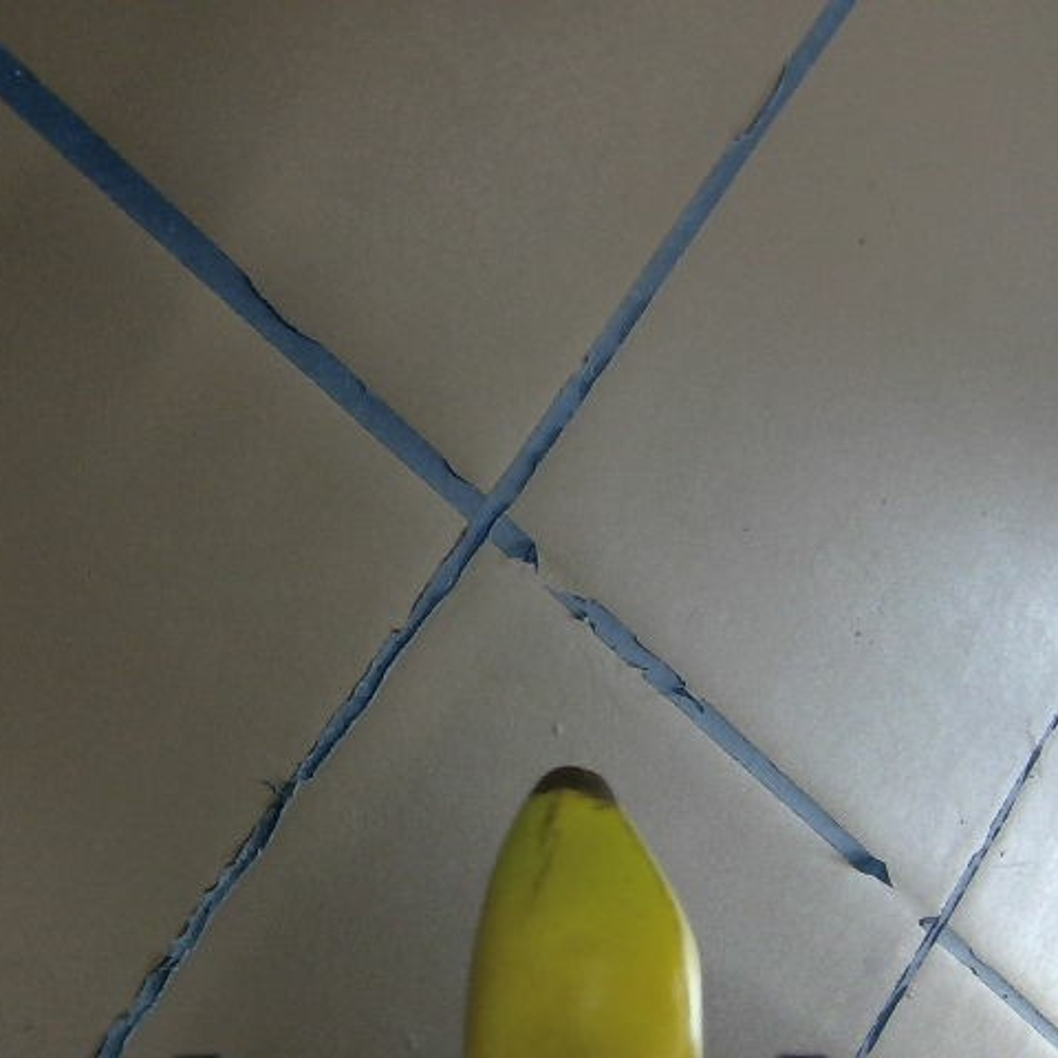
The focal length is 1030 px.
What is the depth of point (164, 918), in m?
0.313
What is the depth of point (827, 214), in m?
0.393
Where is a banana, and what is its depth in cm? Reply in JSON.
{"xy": [585, 970], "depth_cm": 15.3}
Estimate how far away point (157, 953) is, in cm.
31.4
